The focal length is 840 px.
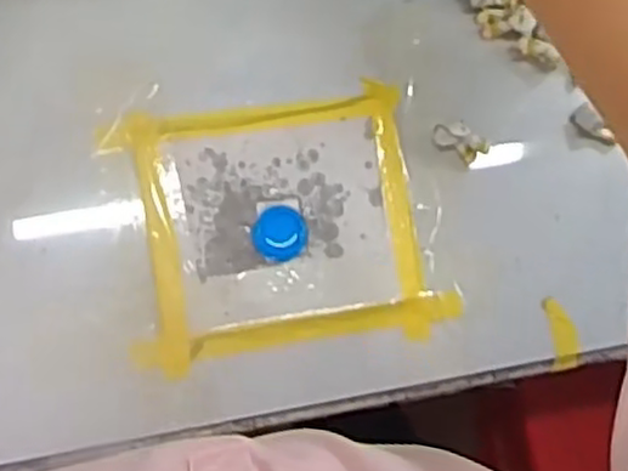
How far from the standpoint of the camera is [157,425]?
0.45m

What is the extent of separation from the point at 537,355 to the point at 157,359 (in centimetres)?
21.8

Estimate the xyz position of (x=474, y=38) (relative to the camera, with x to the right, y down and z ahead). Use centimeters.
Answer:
(9.6, -11.9, 51.1)

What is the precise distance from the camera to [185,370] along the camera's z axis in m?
0.45

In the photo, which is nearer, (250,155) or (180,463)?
(180,463)

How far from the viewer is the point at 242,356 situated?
0.46m

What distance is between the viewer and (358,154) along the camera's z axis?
48.1cm

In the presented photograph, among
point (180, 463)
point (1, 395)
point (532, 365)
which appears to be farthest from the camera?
point (532, 365)

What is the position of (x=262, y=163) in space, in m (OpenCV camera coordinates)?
(-0.029, -0.040, 0.470)

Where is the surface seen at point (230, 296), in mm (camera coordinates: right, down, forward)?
(-46, 34, 459)

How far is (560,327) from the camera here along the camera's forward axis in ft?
1.62

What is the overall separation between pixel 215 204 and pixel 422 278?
0.409 ft

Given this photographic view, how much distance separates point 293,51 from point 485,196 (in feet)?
0.46

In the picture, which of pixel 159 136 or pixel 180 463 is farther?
pixel 159 136

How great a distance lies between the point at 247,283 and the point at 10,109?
6.22 inches

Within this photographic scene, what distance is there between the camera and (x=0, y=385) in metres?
0.44

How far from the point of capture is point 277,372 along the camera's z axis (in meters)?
0.46

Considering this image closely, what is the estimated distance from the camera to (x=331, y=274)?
0.47m

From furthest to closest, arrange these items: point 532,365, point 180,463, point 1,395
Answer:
point 532,365, point 1,395, point 180,463

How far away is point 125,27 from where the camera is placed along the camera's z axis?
458mm

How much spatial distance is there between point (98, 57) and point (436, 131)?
0.637 feet

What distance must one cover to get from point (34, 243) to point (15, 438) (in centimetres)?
10.5
